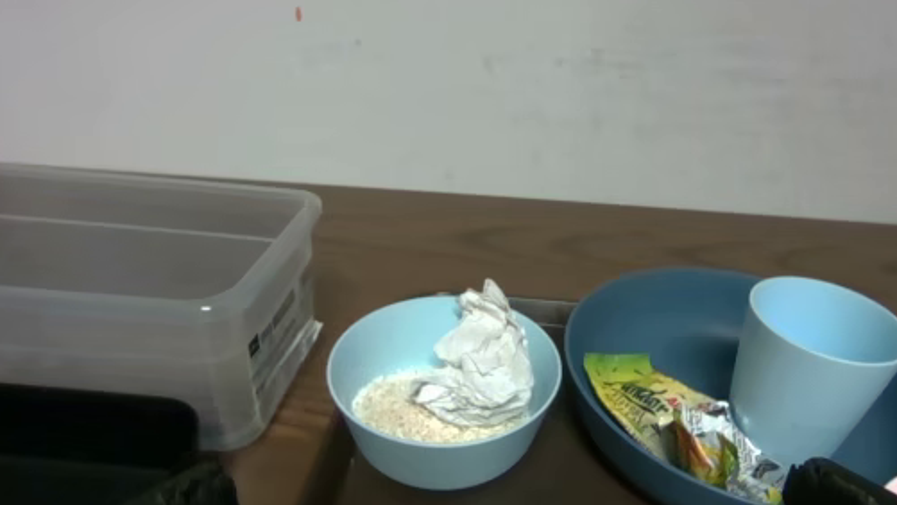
Suppose the blue cup gets bumped leftward in the photo. Does that move it toward the centre? yes
With x growing to the right, is centre_x minus the big bowl @ x=675, y=319's x less than zero? yes
The tub @ x=111, y=305 should sit in the middle of the final image. Adding canvas is not allowed, only trimming: which side, left or right? right
Say someone nudges the big bowl @ x=675, y=319 straight toward the middle of the picture. Would it slide right or left? left
If the robot's rightward approach in the camera view was meant to end in line with the blue cup, which error did it make, stopped short or overshot? stopped short
